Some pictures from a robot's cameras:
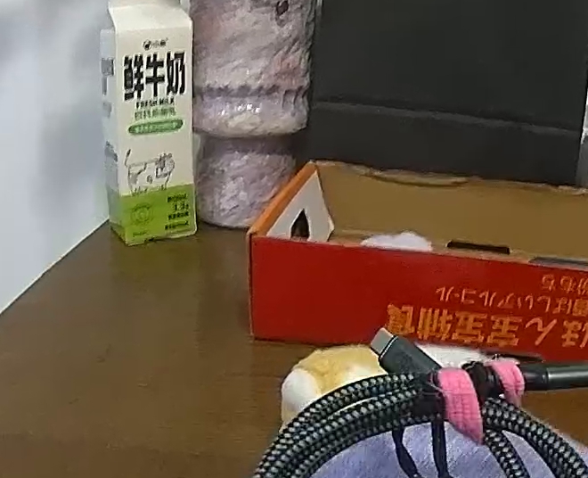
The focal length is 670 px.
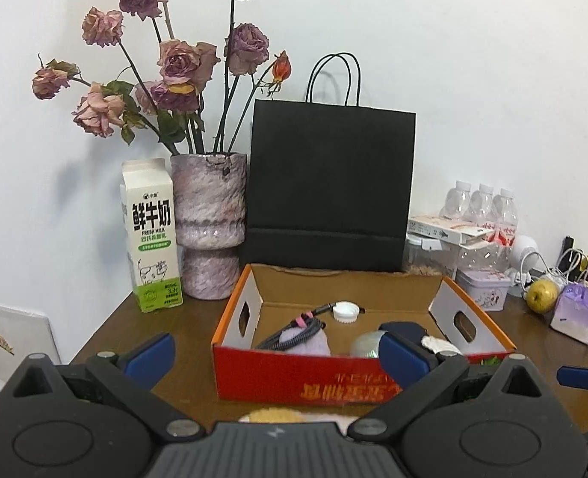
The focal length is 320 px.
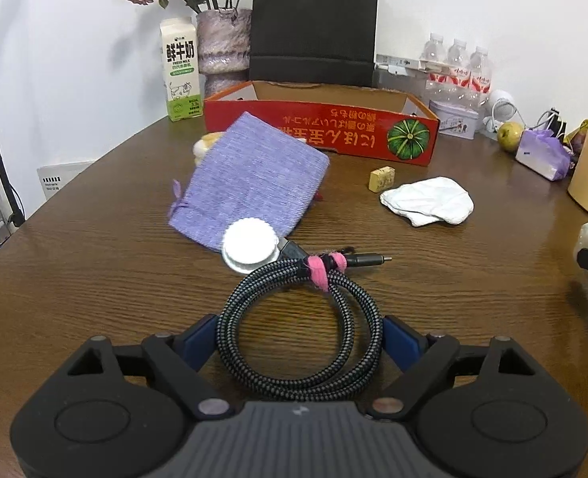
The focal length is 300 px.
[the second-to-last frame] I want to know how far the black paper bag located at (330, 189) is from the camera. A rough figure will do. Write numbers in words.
forty-eight centimetres
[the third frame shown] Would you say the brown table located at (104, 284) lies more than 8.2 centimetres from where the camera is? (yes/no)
yes
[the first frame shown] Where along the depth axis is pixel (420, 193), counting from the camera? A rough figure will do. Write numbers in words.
sixty centimetres
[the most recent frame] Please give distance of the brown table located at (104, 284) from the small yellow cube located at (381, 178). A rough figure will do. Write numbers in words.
twenty-eight centimetres
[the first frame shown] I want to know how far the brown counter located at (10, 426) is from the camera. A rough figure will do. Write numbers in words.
thirty-four centimetres
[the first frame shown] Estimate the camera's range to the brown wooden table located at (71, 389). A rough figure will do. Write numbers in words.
thirty-seven centimetres
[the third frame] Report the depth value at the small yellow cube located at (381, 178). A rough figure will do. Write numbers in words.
thirty centimetres
